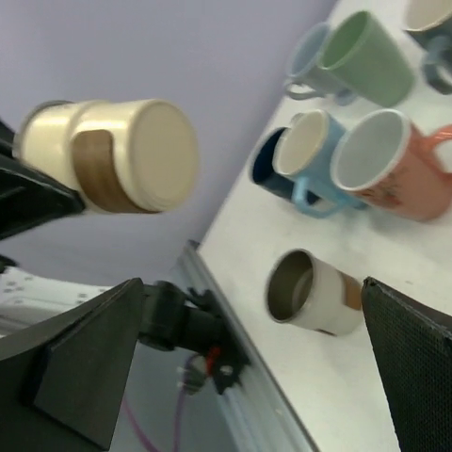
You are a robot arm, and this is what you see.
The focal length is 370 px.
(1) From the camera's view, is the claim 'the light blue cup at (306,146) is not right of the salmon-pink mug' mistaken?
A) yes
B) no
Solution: B) no
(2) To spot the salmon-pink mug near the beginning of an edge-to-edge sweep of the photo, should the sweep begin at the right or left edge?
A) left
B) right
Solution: B) right
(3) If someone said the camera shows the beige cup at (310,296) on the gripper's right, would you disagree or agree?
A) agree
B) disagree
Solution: A) agree
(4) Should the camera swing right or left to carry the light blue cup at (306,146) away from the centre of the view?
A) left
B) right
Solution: A) left
